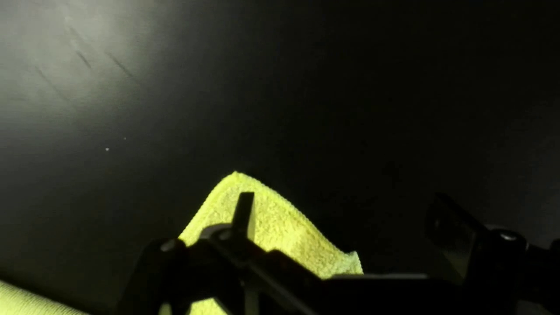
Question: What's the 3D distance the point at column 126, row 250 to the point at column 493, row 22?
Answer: about 10 in

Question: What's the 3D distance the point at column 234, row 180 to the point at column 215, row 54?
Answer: about 3 in

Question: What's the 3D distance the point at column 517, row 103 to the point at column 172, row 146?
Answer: about 8 in

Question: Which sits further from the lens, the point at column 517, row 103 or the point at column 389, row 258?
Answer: the point at column 389, row 258

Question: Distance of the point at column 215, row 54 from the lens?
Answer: about 7 in

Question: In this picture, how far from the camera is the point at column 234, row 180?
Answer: about 8 in

